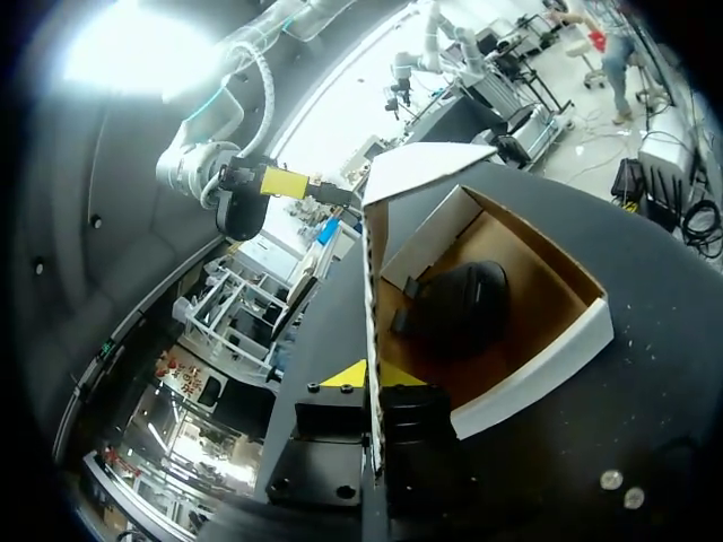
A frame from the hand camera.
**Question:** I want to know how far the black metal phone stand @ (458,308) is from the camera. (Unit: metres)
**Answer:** I'd estimate 0.165 metres.

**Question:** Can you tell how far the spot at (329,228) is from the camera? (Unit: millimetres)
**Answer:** Close to 2075 millimetres.

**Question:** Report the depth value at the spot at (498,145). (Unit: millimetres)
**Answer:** Roughly 1318 millimetres.

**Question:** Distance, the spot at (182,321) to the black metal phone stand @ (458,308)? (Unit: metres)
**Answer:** That's roughly 3.394 metres.

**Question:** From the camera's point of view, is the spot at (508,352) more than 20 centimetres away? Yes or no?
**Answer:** no

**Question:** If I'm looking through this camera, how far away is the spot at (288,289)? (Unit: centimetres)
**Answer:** Estimated at 378.7 centimetres.

